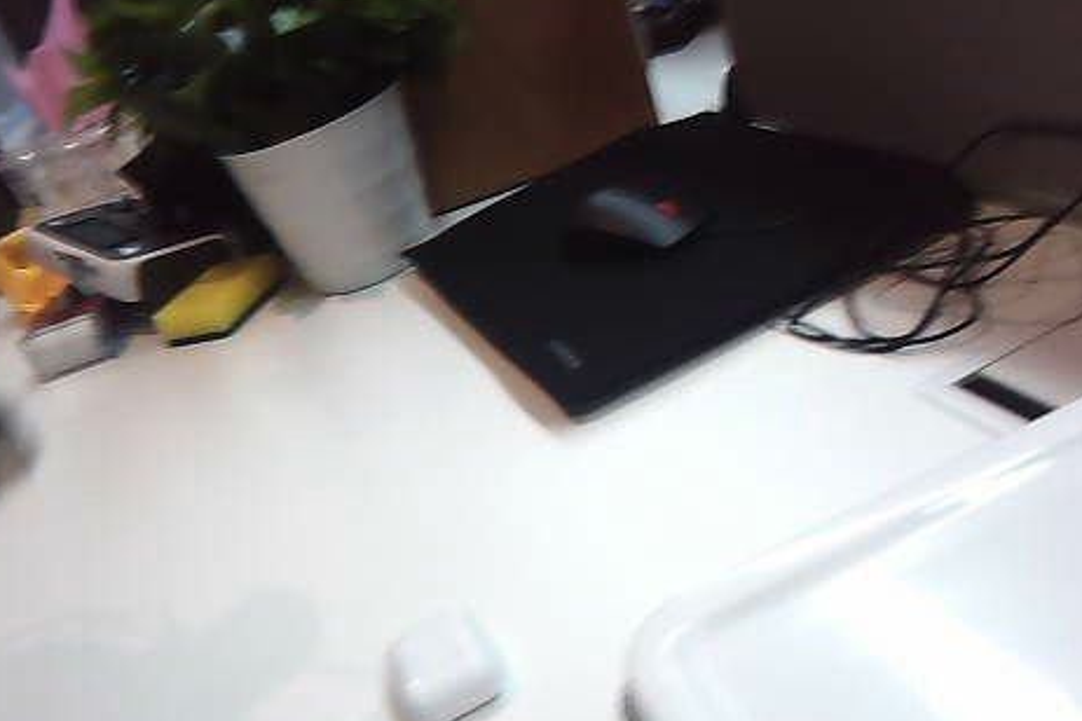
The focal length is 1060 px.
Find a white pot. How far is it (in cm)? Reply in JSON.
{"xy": [336, 190], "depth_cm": 85.9}
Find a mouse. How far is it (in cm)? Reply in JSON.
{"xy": [621, 218], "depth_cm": 70.1}
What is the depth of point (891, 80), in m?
0.658
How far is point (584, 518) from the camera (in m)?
0.527
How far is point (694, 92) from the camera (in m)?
1.030
